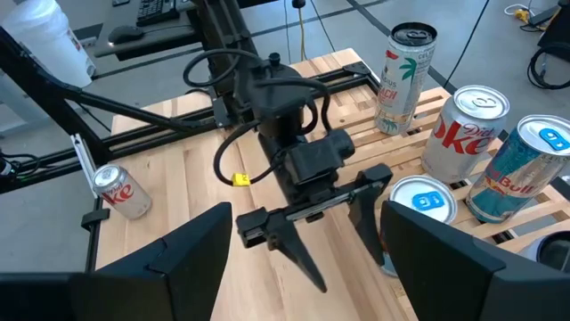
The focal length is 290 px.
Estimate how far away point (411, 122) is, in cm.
47.2
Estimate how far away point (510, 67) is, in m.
2.046
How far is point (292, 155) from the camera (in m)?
0.278
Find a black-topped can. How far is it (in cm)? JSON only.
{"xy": [412, 37], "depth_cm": 35.2}
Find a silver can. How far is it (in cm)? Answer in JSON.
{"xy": [472, 120], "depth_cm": 30.8}
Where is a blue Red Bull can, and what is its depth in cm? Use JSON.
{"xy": [531, 159], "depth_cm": 26.6}
